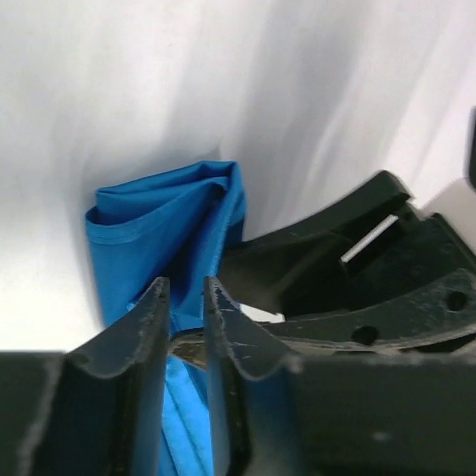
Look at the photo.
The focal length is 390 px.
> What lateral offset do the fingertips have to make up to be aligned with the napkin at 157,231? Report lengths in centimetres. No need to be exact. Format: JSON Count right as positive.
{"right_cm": -1}
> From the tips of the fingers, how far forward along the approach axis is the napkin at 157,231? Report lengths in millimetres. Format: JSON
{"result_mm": 38}
